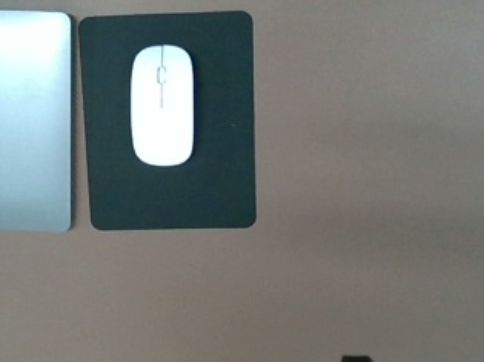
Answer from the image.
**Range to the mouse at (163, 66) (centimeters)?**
Approx. 55.3 centimeters

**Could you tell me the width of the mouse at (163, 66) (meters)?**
Approx. 0.058 meters

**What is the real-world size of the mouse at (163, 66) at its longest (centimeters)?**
Approx. 11.4 centimeters

